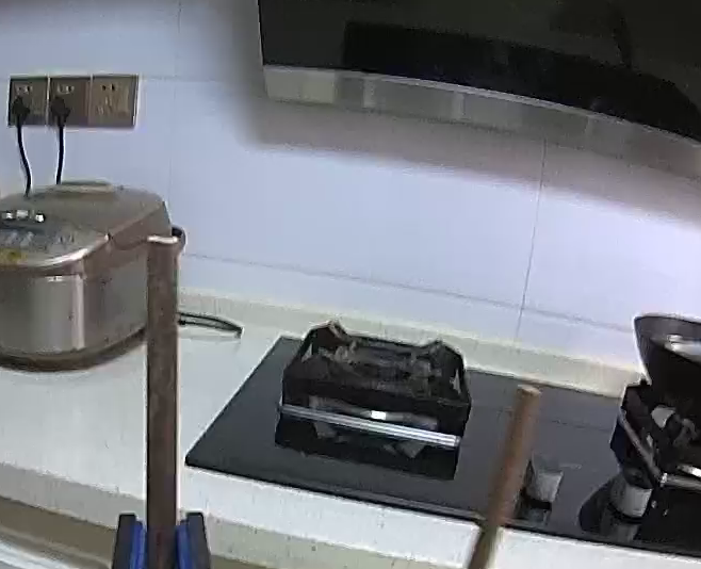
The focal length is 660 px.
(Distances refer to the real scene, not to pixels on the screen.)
- measured distance the point at (x=273, y=287) to the point at (x=369, y=244): 6.9 in
- farther from viewpoint the point at (x=552, y=30) vs the point at (x=161, y=501): the point at (x=552, y=30)
- estimated depth of the point at (x=74, y=263): 28.5 in
- far object the point at (x=273, y=287) vs the point at (x=557, y=20): the point at (x=273, y=287)
- viewer distance to the point at (x=342, y=291): 42.7 in
- estimated 3D distance, the point at (x=74, y=263) to the point at (x=342, y=291): 18.7 in
